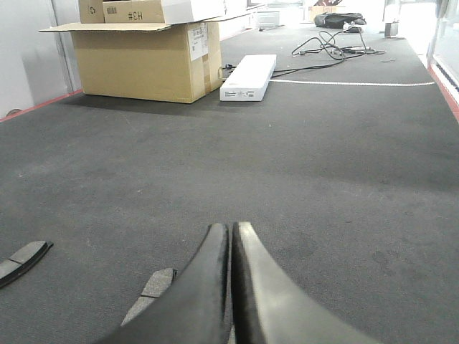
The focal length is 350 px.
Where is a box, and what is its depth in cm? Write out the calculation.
Location: (165, 62)
Edge pixels: (77, 63), (221, 62)
Span in the image = sqrt((221 - 77)^2 + (63 - 62)^2) = 144 px
Physical span: about 50.5 cm
Distance = focal length * physical span / span in the image = 350 * 50.5 / 144 = 122.7 cm
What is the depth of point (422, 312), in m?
0.39
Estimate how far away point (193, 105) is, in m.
1.14
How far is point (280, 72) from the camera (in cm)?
150.9
